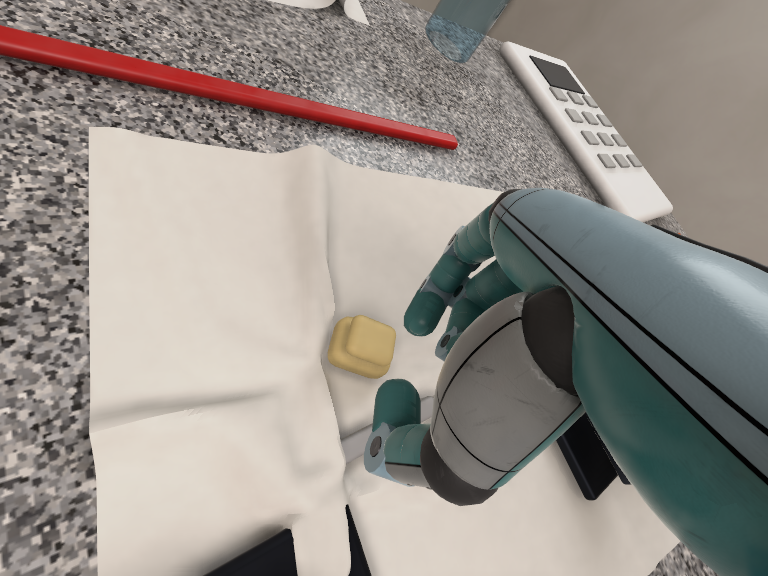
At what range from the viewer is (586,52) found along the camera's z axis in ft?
5.705

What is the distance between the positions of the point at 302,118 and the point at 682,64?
72.93 inches

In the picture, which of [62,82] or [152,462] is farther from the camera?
[62,82]

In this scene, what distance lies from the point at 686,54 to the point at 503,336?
2058 mm

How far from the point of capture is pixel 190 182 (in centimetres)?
29.1

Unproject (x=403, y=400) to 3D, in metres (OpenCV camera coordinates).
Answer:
(0.009, 0.050, 0.159)

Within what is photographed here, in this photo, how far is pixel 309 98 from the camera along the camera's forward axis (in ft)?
1.349

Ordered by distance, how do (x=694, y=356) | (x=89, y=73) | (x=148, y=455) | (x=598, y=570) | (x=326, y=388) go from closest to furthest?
(x=694, y=356)
(x=148, y=455)
(x=326, y=388)
(x=89, y=73)
(x=598, y=570)

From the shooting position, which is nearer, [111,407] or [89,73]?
[111,407]

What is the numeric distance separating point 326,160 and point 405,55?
1.118ft

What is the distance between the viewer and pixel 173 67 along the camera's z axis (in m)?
0.318

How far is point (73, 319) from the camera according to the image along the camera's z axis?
0.214 m

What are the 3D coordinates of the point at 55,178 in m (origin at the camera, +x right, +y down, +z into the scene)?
(-0.223, -0.074, 0.244)

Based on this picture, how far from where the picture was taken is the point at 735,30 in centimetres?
133.7

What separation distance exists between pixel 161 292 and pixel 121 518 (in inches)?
5.14

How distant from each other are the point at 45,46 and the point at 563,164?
0.738 meters

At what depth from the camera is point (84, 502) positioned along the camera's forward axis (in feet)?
0.600

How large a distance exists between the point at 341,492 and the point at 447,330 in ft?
0.436

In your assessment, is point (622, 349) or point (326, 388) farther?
point (326, 388)

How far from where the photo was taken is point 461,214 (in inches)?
17.84

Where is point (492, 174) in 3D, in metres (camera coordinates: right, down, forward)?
(0.163, -0.171, 0.540)

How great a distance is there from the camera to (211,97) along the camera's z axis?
1.097 ft

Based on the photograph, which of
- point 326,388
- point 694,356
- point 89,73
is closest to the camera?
point 694,356
